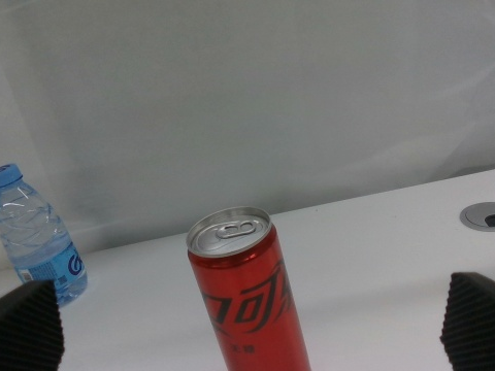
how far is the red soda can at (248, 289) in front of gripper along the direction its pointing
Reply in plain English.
It's 12.5 centimeters.
